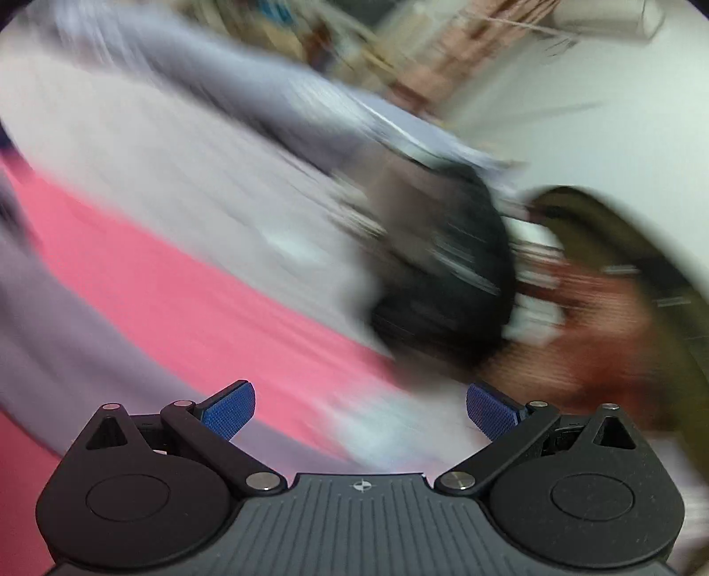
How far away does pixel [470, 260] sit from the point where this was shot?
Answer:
318 millimeters
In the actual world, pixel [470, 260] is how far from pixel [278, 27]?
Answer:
1550 millimeters
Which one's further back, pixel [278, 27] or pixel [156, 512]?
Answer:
pixel [278, 27]
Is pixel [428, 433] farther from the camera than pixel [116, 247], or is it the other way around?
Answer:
pixel [428, 433]
